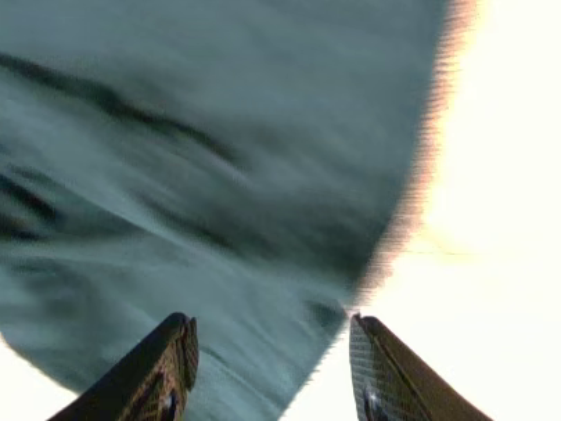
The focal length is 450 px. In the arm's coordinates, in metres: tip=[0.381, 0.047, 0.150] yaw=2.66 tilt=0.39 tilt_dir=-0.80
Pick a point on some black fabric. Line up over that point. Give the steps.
Black fabric: at (140, 87)
Spot straight below the gripper: (386, 149)
Gap right in the image ~ -0.154 m
Gap up in the image ~ 0.025 m
Image right, in the arm's axes = (cos(yaw), sin(yaw)) = (cos(2.66), sin(2.66)) = (-0.886, 0.463)
Image up, in the arm's axes = (-sin(yaw), cos(yaw)) = (-0.463, -0.886)
Move = gap right * image right + gap up * image up = -0.154 * (-0.886, 0.463) + 0.025 * (-0.463, -0.886) = (0.125, -0.093) m
Target = tip + move = (0.381, 0.047) + (0.125, -0.093) = (0.506, -0.046) m
Length of the move = sqrt(0.125**2 + (-0.093)**2) = 0.156 m
Lined up before the move (within 0.02 m)? 0.156 >= 0.02, so no
